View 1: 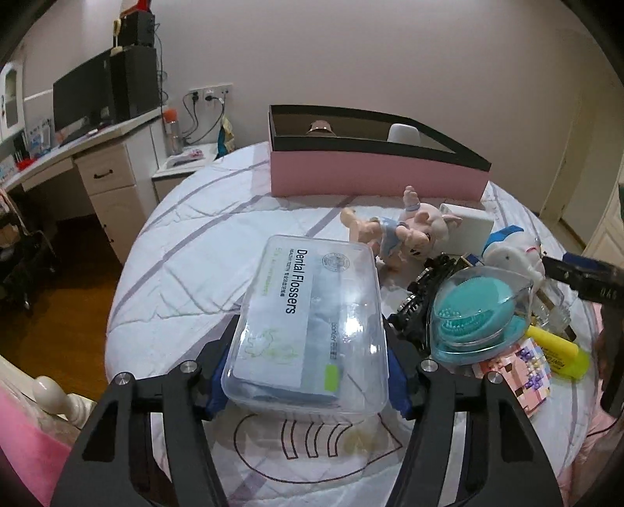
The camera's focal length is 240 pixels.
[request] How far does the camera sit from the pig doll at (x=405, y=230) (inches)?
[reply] 5.3
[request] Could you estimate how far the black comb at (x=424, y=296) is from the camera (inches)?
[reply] 5.1
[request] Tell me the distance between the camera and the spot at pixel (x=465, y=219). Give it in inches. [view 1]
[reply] 6.3
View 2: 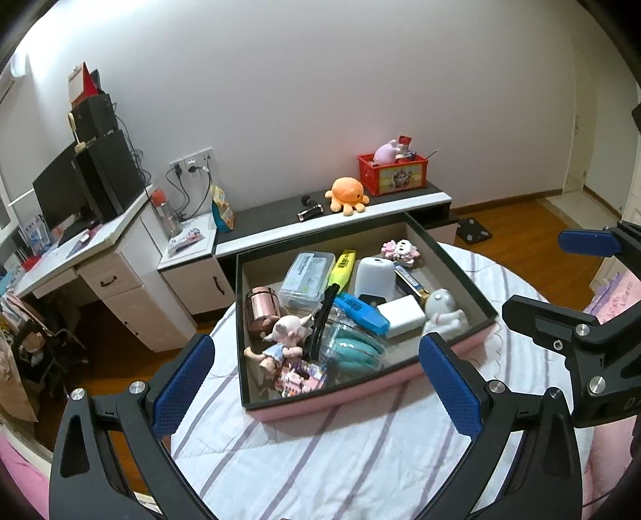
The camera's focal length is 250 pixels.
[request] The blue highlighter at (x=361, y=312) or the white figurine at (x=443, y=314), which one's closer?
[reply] white figurine
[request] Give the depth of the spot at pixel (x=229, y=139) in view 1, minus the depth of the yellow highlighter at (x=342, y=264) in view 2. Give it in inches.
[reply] 28.5
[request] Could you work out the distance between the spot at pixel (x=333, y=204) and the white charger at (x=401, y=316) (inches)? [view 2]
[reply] 35.0
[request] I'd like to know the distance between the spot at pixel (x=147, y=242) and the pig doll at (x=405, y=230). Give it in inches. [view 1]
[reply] 7.5
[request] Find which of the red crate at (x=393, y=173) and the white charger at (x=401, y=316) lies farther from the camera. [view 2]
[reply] red crate
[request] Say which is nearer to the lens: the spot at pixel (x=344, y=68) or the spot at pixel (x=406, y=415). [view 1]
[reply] spot at pixel (x=406, y=415)
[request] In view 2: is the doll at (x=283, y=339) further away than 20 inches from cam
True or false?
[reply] false
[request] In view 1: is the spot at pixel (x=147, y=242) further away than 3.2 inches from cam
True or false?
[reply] true
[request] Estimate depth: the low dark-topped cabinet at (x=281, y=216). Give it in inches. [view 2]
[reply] 45.8
